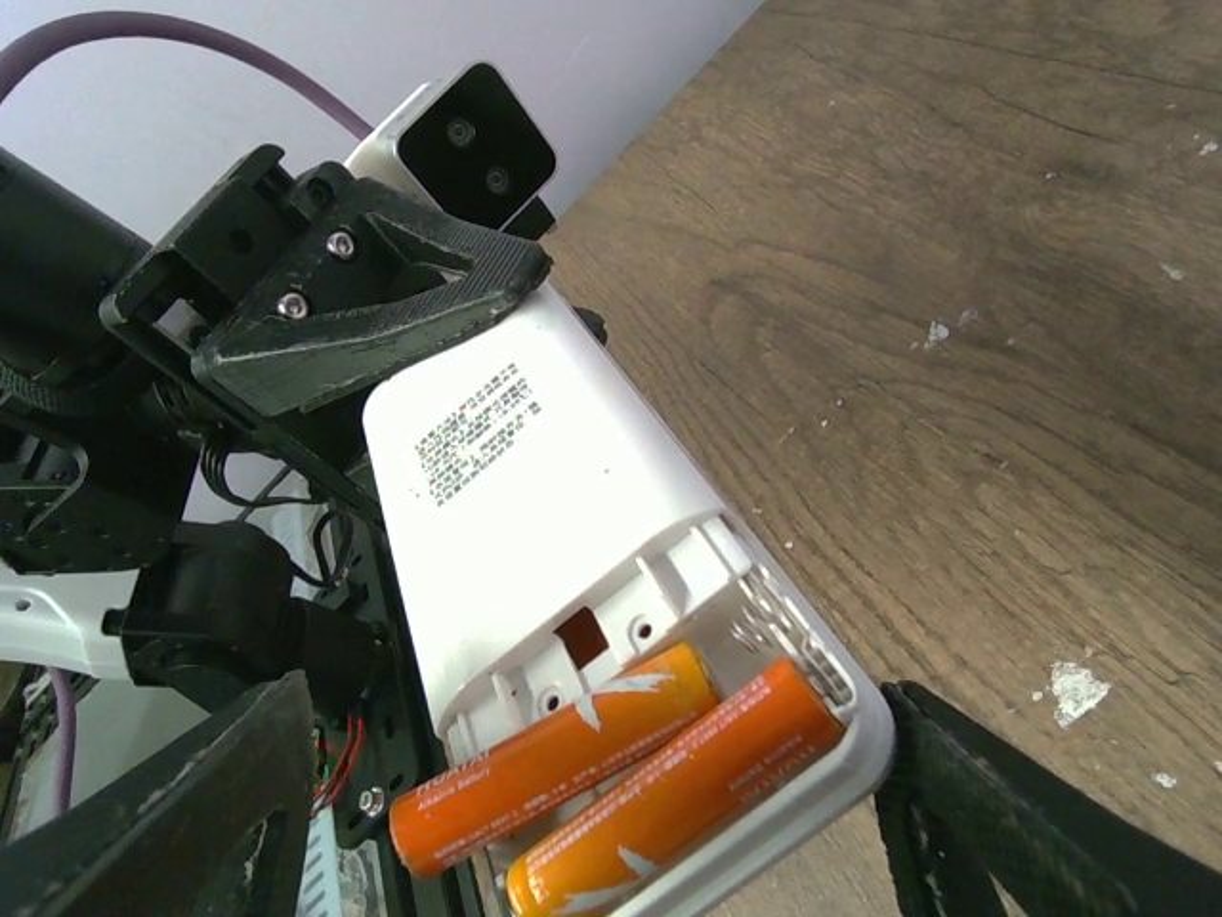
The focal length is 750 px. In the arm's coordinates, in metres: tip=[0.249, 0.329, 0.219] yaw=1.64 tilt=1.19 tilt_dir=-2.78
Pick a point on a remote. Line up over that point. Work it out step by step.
Remote: pixel (535, 478)
Spot straight below the gripper: (619, 727)
Error right in the picture: about -0.011 m
Error up in the picture: about 0.040 m
Picture right, in the arm's axes = (cos(yaw), sin(yaw)) = (cos(1.64), sin(1.64)) = (-0.069, 0.998)
Picture up, in the arm's axes = (-sin(yaw), cos(yaw)) = (-0.998, -0.069)
Move = error right * picture right + error up * picture up = -0.011 * (-0.069, 0.998) + 0.040 * (-0.998, -0.069) = (-0.039, -0.014) m
Goal = tip + move = (0.249, 0.329) + (-0.039, -0.014) = (0.210, 0.315) m
Distance to move = sqrt((-0.039)^2 + (-0.014)^2) = 0.041 m
Already lined up (within 0.02 m)? 0.041 >= 0.02, so no
